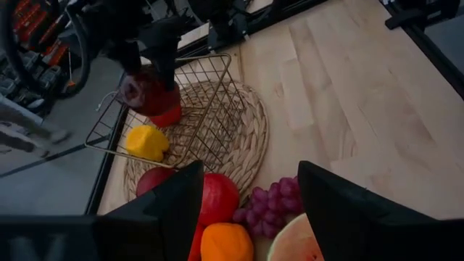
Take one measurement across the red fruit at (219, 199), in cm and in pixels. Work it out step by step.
Physical size ≈ 7.0 cm
Edge pixels: (217, 222), (223, 174)
Apparent size = √((223 − 217)² + (222 − 174)²) = 48 px
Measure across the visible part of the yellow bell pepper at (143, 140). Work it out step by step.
Physical size ≈ 8.9 cm
Edge pixels: (127, 137), (168, 147)
Apparent size = √((168 − 127)² + (147 − 137)²) = 42 px
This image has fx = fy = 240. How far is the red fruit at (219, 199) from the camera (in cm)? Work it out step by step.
Depth = focal length × physical size / apparent size = 240 × 7.0 / 48 = 35.0 cm
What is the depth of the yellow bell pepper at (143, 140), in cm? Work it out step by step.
Depth = focal length × physical size / apparent size = 240 × 8.9 / 42 = 50.9 cm
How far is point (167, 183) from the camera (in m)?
0.08
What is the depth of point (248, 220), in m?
0.33
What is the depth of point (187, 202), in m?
0.08
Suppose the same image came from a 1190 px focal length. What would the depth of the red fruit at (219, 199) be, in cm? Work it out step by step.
Depth = focal length × physical size / apparent size = 1190 × 7.0 / 48 = 173.5 cm
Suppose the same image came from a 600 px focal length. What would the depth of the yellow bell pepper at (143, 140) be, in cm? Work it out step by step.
Depth = focal length × physical size / apparent size = 600 × 8.9 / 42 = 127.1 cm
